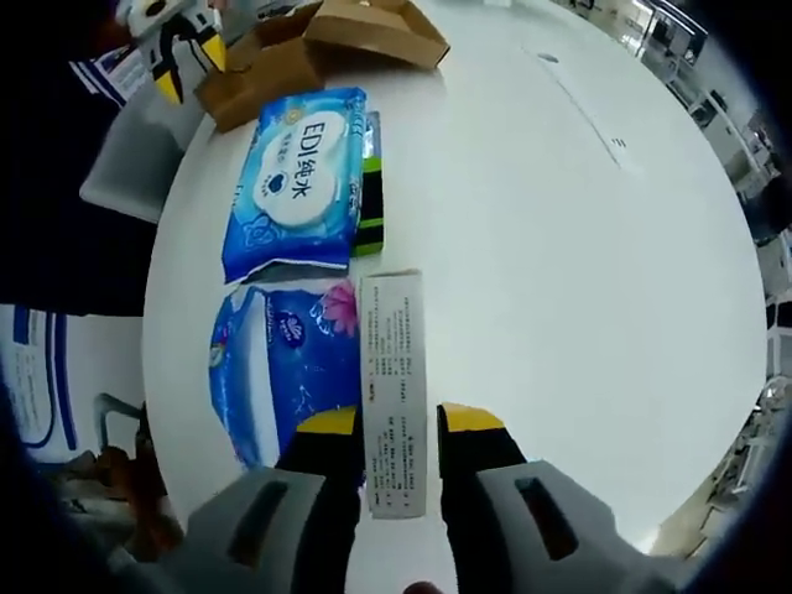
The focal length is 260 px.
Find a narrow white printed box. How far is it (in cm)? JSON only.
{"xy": [395, 373], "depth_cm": 10.0}
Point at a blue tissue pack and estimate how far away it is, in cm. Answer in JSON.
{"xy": [277, 373], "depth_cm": 11.7}
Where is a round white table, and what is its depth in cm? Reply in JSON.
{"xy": [557, 236], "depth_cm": 17.2}
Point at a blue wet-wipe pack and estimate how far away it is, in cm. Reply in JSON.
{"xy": [297, 186], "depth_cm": 16.6}
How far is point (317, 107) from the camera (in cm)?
18.3
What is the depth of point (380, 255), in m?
0.18
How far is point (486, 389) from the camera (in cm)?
15.4
